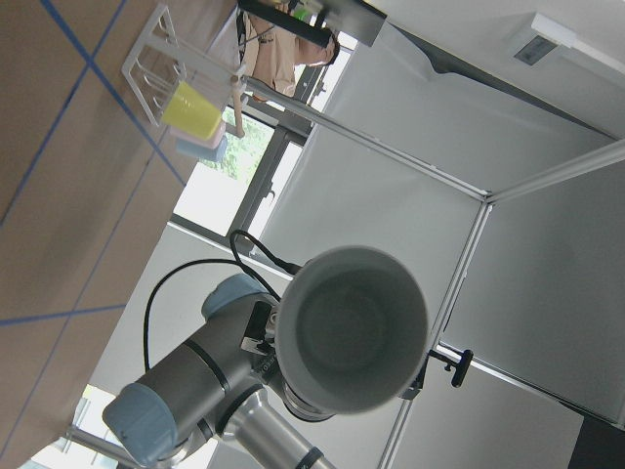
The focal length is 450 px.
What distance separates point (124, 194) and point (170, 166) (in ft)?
0.778

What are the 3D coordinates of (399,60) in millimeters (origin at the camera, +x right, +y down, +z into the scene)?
(574, -1170, 3002)

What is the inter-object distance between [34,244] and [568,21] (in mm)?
2648

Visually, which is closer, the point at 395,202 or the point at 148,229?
the point at 148,229

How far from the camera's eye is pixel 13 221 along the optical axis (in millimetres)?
617

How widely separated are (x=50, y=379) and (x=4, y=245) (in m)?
0.524

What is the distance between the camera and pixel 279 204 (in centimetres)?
274.8

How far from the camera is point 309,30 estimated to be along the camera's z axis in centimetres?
122.9

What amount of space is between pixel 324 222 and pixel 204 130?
79.53 inches

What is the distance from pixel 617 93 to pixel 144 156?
111.91 inches

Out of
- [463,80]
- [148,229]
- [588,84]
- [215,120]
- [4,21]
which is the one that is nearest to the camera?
[4,21]

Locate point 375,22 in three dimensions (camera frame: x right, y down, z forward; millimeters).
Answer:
(145, -496, 1052)

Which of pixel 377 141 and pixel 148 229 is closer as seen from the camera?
pixel 148 229

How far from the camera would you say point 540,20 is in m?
2.372

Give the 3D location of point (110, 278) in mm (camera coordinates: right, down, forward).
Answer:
(-497, 103, 1116)

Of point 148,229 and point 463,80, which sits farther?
point 463,80

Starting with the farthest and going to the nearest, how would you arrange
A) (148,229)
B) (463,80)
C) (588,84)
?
(463,80) > (588,84) > (148,229)

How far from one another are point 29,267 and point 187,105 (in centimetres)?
35.8

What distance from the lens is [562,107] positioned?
3048mm

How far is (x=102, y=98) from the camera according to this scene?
0.699 metres

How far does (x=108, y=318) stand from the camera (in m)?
1.246

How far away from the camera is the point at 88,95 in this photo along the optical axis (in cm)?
66.0

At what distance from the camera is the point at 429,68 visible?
3021 mm
